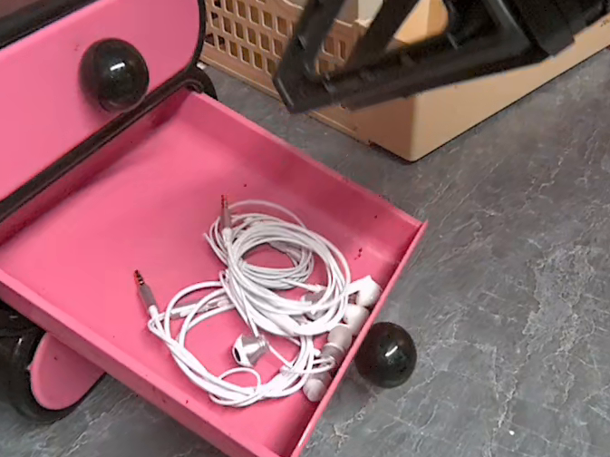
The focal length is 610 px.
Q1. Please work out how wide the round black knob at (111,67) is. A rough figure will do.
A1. 0.03 metres, roughly.

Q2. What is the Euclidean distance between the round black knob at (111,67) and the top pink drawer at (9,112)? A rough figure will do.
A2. 0.05 metres or so.

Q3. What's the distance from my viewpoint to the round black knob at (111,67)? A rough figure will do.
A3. Its depth is about 0.27 metres.

